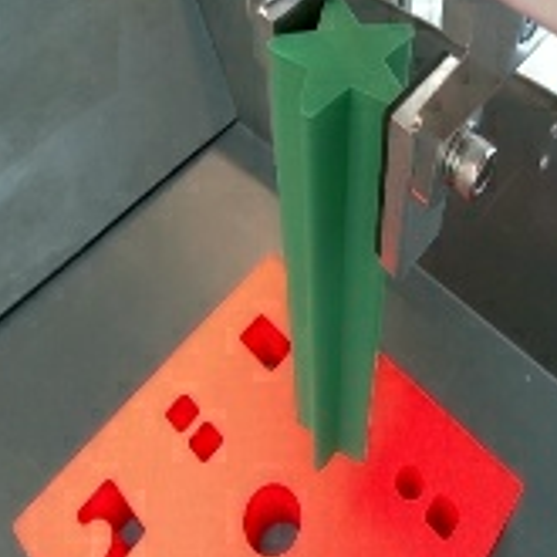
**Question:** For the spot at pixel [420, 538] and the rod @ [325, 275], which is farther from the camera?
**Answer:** The spot at pixel [420, 538].

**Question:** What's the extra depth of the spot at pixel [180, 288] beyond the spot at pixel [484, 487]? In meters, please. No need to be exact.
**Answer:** 0.17 m.

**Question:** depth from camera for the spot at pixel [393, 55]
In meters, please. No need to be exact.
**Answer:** 0.12 m.

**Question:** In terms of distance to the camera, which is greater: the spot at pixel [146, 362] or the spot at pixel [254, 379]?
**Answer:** The spot at pixel [146, 362].

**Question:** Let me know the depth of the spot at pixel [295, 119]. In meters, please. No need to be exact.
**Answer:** 0.13 m.

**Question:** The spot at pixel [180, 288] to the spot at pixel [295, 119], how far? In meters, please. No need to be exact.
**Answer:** 0.37 m.

